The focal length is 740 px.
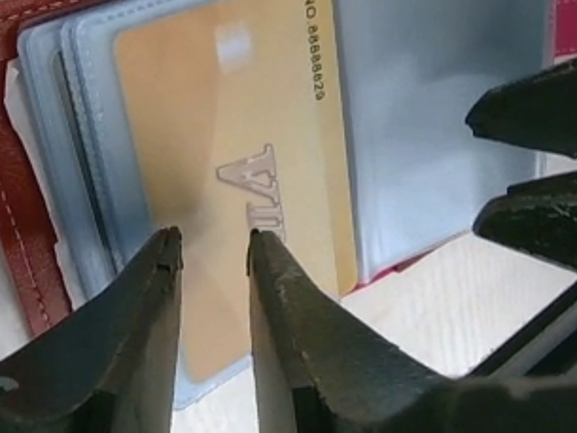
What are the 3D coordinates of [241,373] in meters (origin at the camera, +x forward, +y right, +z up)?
(0.202, -0.013, -0.042)

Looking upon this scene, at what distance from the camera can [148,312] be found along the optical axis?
102mm

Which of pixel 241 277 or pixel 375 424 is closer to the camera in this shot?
pixel 375 424

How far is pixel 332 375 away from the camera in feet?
0.259

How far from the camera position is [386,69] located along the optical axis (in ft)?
0.596

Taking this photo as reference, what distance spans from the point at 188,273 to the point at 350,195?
4.9 centimetres

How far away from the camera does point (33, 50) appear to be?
4.99 inches

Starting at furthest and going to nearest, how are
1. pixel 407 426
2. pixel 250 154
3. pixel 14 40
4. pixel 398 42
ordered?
pixel 398 42 → pixel 250 154 → pixel 14 40 → pixel 407 426

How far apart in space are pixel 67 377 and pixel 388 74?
0.127 m

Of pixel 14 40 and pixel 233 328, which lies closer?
pixel 14 40

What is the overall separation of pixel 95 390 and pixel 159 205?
0.082m

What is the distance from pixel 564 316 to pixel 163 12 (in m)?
0.235

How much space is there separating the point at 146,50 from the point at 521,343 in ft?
0.698

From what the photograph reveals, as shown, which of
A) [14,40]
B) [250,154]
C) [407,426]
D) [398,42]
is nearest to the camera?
[407,426]

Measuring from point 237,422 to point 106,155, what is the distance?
0.317 feet

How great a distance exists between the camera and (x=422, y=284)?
0.239 m

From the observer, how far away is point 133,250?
0.152 metres

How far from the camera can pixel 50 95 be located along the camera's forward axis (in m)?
0.131

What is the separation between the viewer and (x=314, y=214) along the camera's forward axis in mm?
179

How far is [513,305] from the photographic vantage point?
278 mm

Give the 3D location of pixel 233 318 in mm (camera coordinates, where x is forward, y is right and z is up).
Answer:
(174, -13, -23)

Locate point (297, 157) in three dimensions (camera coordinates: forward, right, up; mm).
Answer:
(169, 2, 13)

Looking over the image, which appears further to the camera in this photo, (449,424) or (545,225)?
(545,225)
